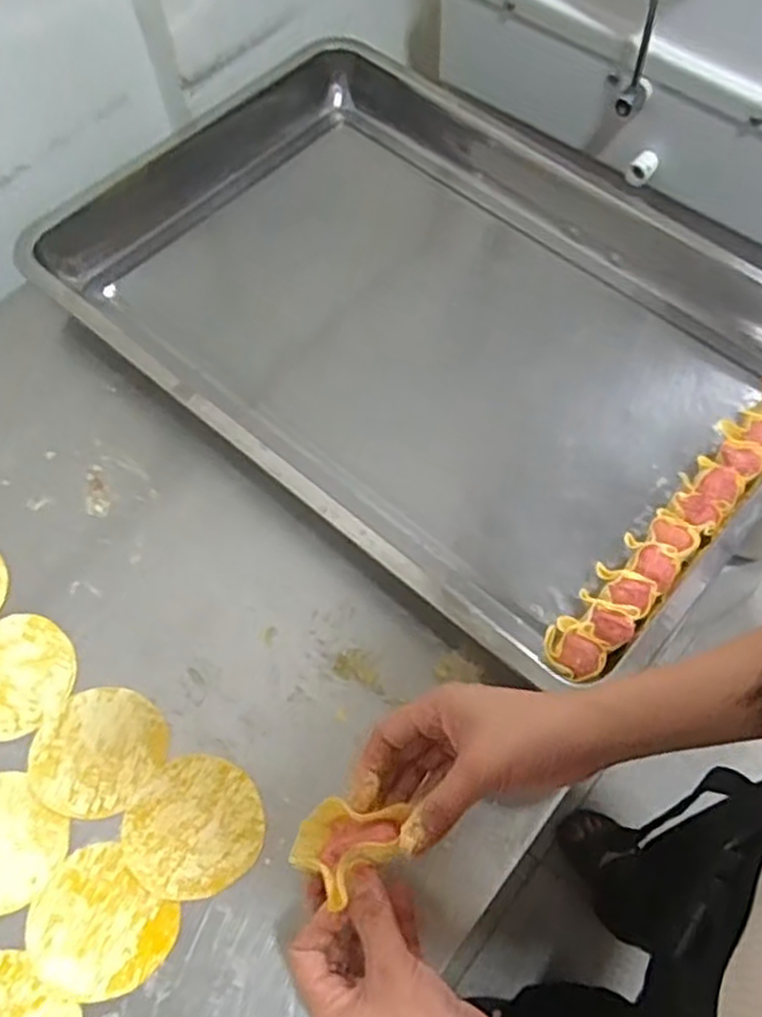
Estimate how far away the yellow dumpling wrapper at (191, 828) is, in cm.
48.0
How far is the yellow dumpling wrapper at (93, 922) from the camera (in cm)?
45.8
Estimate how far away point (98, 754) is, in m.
0.50
